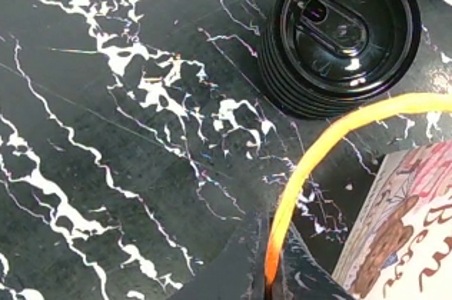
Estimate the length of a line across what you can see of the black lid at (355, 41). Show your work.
Physical span ≈ 8.7 cm
Endpoints: (272, 17), (413, 58)
Span in pixels = √((413 − 272)² + (58 − 17)²) = 147 px
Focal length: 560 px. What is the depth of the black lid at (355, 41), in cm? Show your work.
Depth = focal length × physical span ÷ span in pixels = 560 × 8.7 ÷ 147 = 33.1 cm
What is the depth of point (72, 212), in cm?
37.8
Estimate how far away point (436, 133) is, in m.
0.416
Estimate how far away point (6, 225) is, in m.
0.371
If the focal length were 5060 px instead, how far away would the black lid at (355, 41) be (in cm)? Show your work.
Depth = focal length × physical span ÷ span in pixels = 5060 × 8.7 ÷ 147 = 299.5 cm
